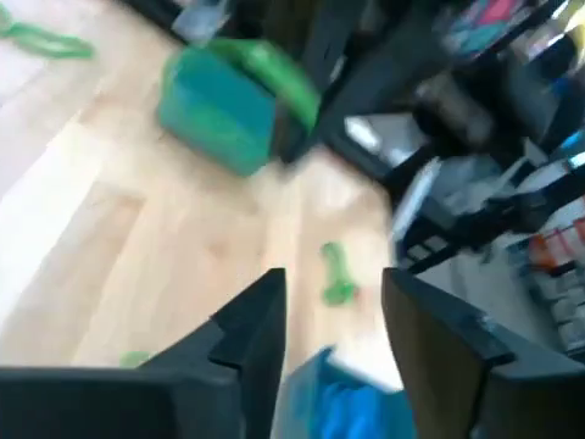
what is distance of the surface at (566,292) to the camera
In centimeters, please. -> around 303.7 cm
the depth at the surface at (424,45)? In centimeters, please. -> around 15.7 cm
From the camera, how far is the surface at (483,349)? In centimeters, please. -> around 6.2 cm
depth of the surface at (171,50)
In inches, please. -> around 21.3 in
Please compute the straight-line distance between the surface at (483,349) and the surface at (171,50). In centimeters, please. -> around 57.5 cm
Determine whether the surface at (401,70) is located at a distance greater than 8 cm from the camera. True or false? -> true
